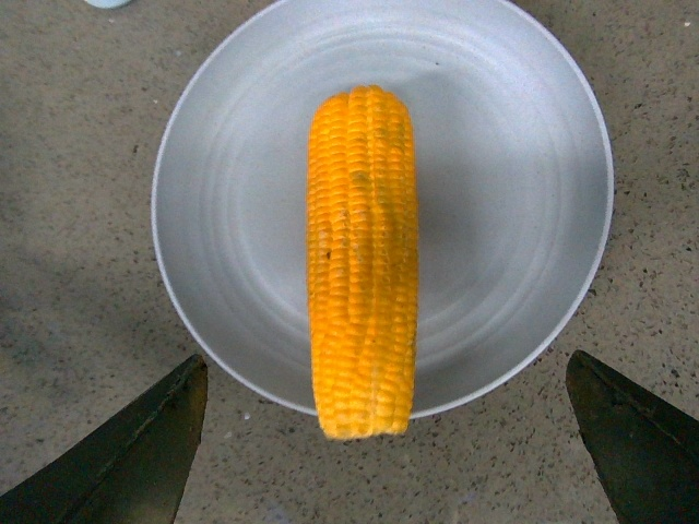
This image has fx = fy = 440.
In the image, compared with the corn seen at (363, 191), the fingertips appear lower.
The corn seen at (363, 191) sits 9.7 cm from the gripper's fingertips.
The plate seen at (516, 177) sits 15.3 cm from the gripper's fingertips.
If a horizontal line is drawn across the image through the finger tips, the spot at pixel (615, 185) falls above it.
